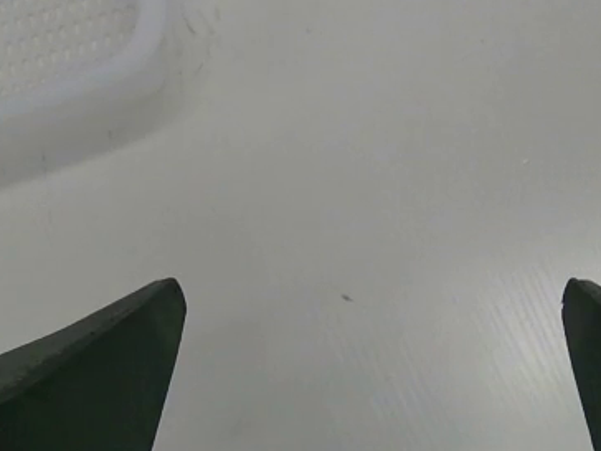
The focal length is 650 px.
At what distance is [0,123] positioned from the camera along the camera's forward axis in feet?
1.095

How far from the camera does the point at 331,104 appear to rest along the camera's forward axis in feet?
1.333

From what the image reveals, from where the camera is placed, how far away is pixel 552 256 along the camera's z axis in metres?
0.361

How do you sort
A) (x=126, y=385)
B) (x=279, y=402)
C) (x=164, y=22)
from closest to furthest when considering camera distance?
1. (x=126, y=385)
2. (x=164, y=22)
3. (x=279, y=402)

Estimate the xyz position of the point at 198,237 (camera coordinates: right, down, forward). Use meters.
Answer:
(-0.062, 0.007, 0.408)

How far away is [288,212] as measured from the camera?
1.314 ft

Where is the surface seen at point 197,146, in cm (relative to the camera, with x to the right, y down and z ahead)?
(-6.5, -4.9, 41.9)

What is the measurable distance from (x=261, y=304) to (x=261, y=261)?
0.084ft

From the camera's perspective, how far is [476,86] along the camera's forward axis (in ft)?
1.268

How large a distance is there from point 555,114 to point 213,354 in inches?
9.68

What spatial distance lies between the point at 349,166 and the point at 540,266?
0.128m

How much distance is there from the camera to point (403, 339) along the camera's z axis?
1.220 feet

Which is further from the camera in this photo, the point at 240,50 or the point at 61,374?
the point at 240,50

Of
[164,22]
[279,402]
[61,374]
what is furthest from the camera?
[279,402]

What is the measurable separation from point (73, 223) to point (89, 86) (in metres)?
0.124

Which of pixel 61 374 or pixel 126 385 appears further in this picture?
pixel 126 385

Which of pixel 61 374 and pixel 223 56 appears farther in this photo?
pixel 223 56

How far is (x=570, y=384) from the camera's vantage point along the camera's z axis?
34.8 cm

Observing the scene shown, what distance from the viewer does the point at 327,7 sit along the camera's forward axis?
418 millimetres

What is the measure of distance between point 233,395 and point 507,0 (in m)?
0.287

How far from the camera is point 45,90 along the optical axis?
0.329 m

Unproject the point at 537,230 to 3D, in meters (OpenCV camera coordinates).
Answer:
(0.136, 0.003, 0.365)

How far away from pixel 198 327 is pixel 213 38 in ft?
0.605
